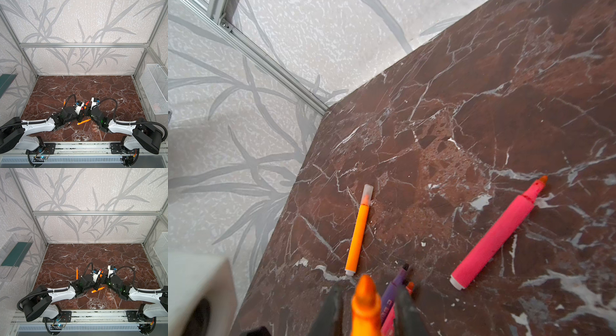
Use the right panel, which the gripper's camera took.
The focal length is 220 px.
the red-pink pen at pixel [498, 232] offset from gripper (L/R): Right by 12cm.
